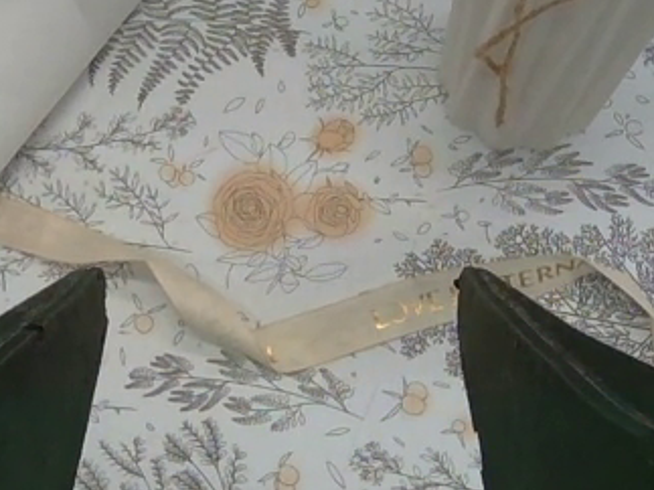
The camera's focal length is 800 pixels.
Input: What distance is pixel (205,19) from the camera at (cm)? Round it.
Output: approx. 42 centimeters
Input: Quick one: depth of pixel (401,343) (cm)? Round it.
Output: approx. 38 centimeters
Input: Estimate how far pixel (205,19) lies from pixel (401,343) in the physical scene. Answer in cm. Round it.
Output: approx. 20 centimeters
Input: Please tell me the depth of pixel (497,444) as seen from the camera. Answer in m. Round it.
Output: approx. 0.12 meters
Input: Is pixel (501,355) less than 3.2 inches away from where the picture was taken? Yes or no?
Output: no
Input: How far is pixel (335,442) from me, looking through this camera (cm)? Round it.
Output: approx. 37 centimeters
